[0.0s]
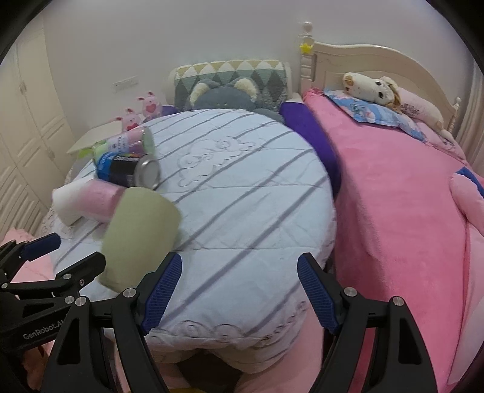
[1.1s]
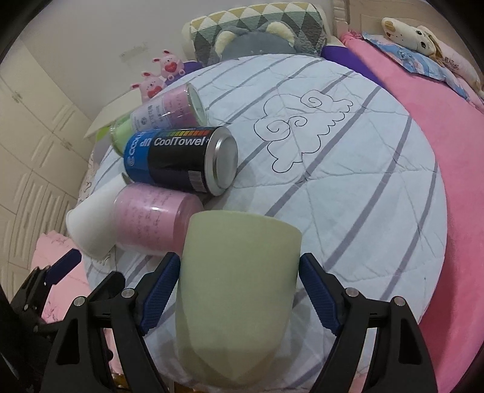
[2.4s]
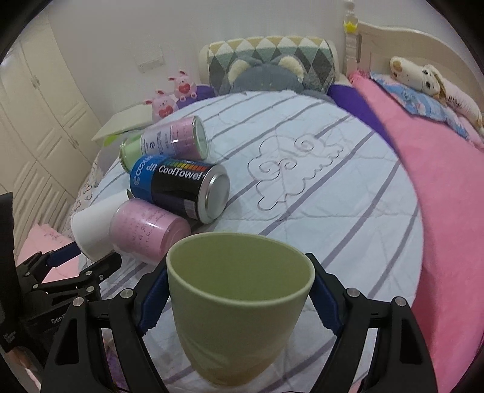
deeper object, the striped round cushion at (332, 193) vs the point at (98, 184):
point at (98, 184)
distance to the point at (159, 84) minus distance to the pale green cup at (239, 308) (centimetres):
100.5
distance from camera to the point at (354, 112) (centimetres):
51.8
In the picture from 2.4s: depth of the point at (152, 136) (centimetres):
22.9
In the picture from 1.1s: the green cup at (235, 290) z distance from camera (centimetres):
8.7
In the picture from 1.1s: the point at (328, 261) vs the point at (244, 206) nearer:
point at (328, 261)
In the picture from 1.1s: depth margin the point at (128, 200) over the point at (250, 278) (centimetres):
4.9
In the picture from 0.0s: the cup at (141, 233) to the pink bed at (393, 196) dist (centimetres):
62.6
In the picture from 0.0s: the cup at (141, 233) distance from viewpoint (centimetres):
15.4
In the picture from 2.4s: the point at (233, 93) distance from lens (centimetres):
75.4
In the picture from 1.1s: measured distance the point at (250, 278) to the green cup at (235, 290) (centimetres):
1.0
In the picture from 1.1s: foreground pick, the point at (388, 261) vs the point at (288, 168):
point at (388, 261)
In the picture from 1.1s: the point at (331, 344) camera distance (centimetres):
10.2
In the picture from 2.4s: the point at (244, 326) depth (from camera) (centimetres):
6.6
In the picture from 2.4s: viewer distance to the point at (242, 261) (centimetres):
11.5
